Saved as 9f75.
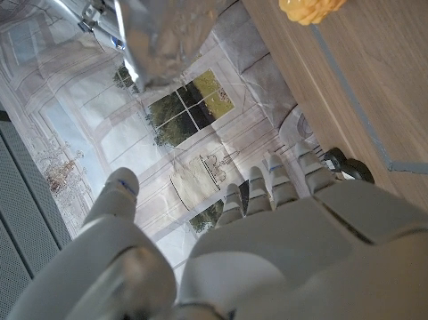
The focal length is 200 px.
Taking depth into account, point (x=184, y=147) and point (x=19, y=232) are 124.1 cm apart.
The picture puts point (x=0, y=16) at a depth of 82.3 cm.
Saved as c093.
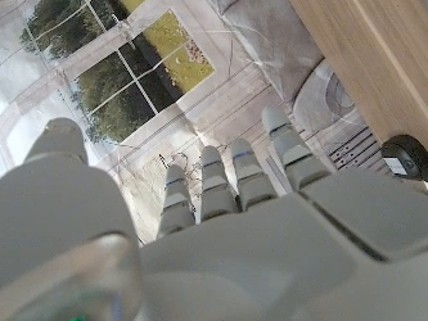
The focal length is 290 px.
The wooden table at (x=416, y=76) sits 32.9 cm from the camera.
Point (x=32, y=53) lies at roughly 51.0 cm from the camera.
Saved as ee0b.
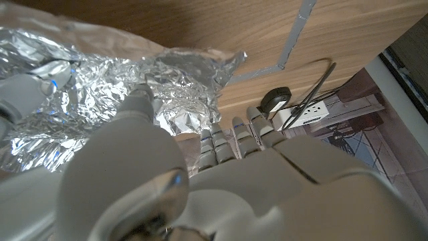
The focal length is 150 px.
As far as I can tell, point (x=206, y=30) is 18.0 cm from the camera.
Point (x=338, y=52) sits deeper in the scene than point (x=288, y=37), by 5.3 cm.
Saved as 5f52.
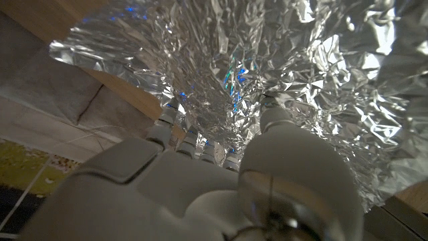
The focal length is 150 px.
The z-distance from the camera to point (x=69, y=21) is 22.4 cm.
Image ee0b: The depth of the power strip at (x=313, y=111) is 43.3 cm.
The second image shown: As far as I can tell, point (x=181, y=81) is 50.1 cm from the camera.
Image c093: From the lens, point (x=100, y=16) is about 52.1 cm away.
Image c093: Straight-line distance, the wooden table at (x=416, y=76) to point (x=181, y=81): 32.4 cm.
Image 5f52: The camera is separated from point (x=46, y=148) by 28.9 cm.
